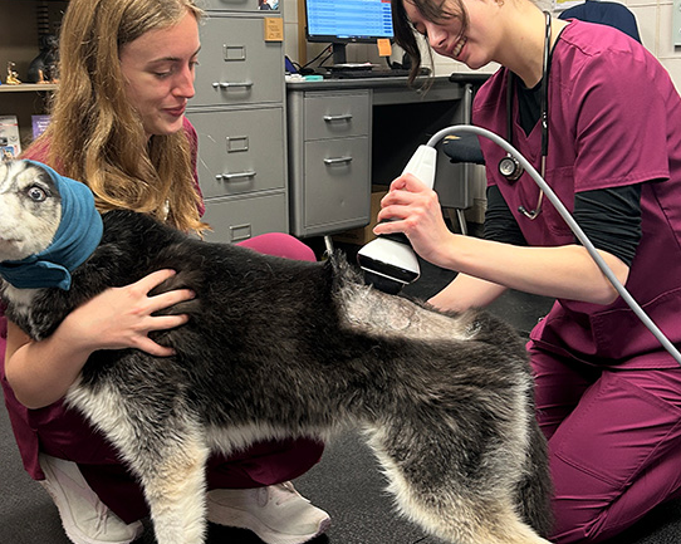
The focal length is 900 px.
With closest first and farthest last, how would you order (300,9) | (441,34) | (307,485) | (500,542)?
1. (500,542)
2. (441,34)
3. (307,485)
4. (300,9)

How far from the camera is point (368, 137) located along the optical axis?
14.3ft

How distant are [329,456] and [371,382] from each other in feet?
2.98

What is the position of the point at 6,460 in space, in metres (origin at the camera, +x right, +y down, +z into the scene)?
(-0.83, 0.47, 2.20)

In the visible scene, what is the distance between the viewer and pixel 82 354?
1392mm

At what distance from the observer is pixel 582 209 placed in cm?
151

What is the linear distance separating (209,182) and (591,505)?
2.51m

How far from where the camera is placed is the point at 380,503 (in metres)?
1.94

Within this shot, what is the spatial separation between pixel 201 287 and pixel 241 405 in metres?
0.20

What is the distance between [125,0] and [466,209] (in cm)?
352

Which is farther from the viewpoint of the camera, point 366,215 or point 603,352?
point 366,215

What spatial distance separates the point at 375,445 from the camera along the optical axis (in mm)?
1368

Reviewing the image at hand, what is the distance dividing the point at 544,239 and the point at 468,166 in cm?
291

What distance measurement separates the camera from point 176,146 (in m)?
1.76

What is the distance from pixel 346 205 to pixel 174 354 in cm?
298

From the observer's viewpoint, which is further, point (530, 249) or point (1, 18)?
point (1, 18)

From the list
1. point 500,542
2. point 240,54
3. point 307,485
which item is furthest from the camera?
point 240,54

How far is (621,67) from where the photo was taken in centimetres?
155

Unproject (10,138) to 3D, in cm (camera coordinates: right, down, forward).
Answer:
(-138, -55, 375)

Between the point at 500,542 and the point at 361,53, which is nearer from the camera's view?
the point at 500,542

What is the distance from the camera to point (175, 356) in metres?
1.41

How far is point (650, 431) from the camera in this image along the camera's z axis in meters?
1.67

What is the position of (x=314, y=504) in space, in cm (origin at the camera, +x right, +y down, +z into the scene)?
(-6, 51, 195)
